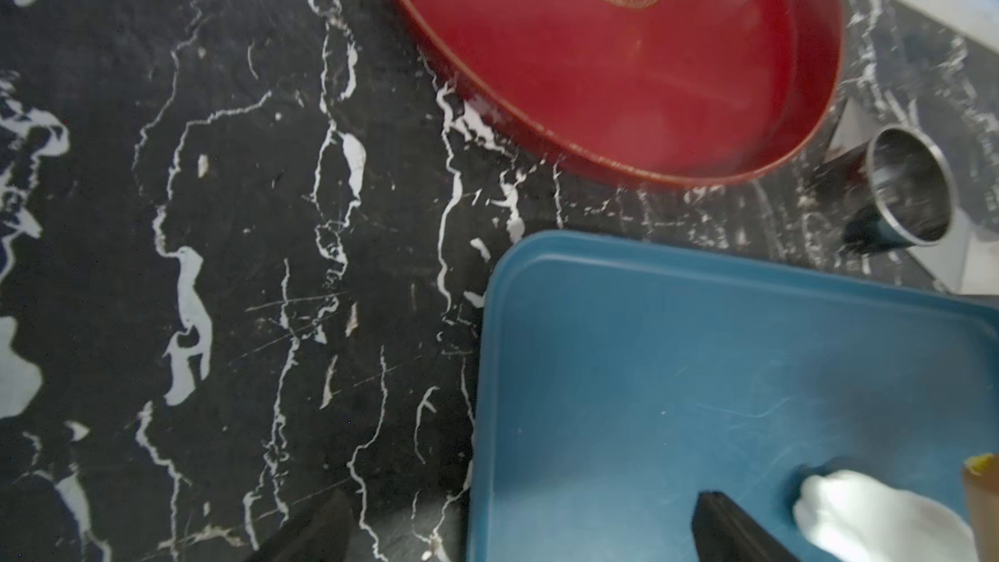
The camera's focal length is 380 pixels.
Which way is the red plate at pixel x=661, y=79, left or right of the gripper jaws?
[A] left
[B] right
[B]
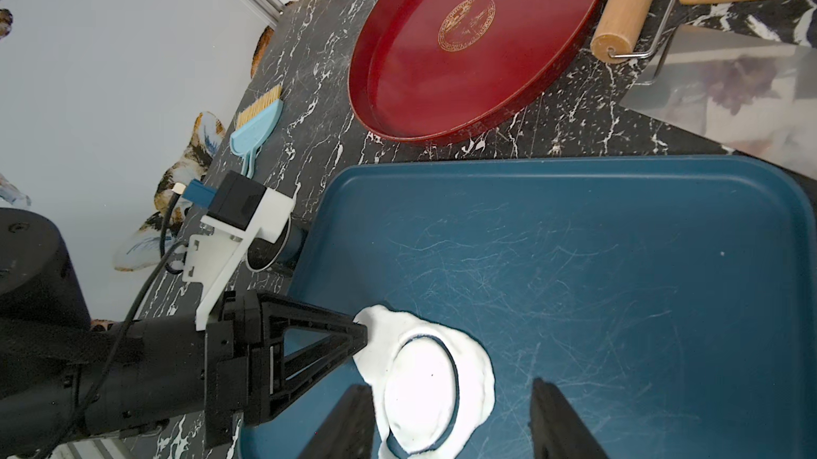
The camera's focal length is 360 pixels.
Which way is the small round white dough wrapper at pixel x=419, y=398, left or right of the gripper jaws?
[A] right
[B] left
[B]
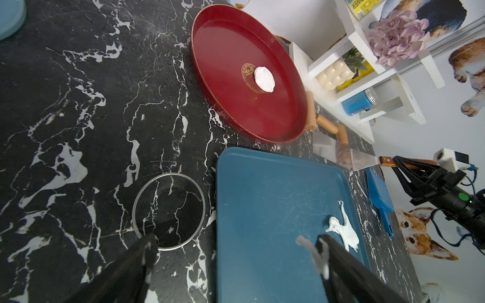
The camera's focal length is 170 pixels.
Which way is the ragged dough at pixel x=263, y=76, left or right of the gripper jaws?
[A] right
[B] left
[A]
